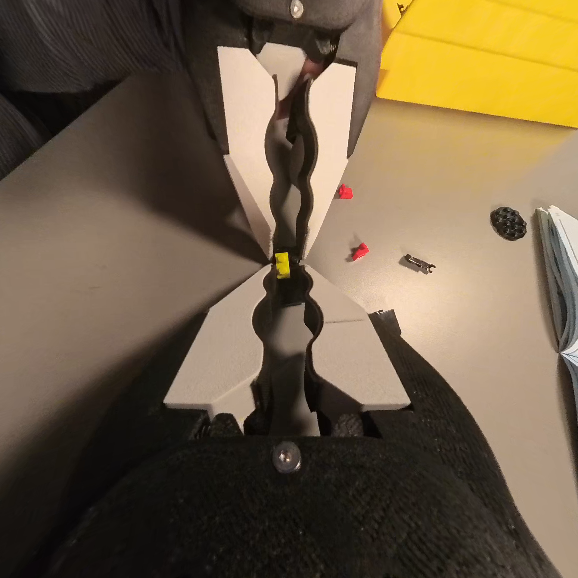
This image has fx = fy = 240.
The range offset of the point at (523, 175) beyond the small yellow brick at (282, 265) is 0.090 meters.
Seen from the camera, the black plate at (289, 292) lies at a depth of 0.157 meters.
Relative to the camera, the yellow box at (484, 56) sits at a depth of 0.198 meters.
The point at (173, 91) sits 0.188 meters from the camera.
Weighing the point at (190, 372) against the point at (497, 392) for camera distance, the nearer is the point at (190, 372).
